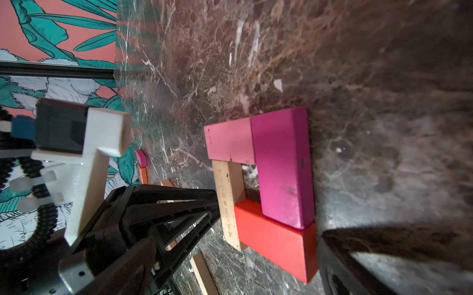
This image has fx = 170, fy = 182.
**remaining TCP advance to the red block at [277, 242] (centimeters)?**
Approx. 0.7 cm.

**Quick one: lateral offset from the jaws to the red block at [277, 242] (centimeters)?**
Approximately 2.6 cm to the right.

